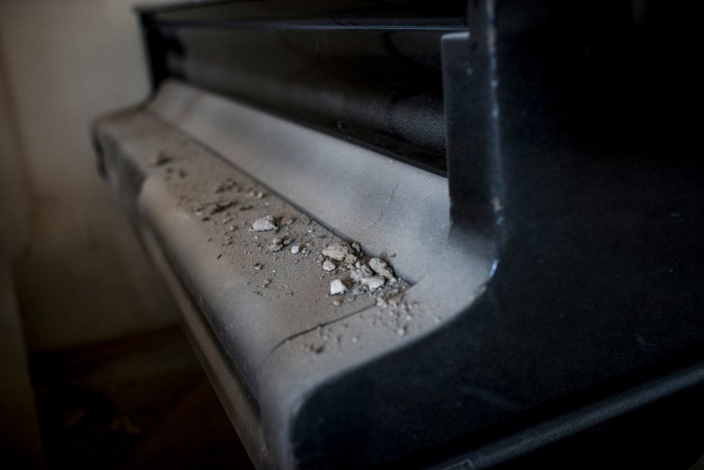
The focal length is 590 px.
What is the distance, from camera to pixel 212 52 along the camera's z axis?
194cm

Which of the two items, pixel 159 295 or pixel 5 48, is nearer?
pixel 5 48

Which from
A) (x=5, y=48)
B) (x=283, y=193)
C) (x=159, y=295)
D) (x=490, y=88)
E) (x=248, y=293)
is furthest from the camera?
(x=159, y=295)

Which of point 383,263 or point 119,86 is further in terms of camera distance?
point 119,86

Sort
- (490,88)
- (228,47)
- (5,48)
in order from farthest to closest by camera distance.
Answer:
(5,48)
(228,47)
(490,88)

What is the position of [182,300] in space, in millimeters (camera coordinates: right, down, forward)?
(-355, 137, 1240)

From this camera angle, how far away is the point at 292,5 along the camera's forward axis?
1.11 metres

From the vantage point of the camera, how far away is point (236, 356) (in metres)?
0.78

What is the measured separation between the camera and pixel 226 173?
1.41m

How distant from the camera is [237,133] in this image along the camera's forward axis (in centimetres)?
160

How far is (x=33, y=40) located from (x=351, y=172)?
2332 mm

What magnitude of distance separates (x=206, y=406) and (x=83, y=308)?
983mm

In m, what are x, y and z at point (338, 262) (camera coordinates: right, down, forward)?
(-0.02, 0.04, 0.85)

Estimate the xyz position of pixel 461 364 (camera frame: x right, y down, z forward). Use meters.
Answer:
(0.12, 0.14, 0.66)

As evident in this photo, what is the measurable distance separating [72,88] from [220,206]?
2071 millimetres

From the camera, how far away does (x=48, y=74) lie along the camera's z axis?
9.07 ft

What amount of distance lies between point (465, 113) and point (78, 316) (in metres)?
2.96

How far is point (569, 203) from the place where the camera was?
649 mm

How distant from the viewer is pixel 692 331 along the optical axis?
78 cm

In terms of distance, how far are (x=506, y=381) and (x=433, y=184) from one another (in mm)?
297

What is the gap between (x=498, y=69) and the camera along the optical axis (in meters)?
0.59

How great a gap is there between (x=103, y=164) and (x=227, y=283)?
1.89 m
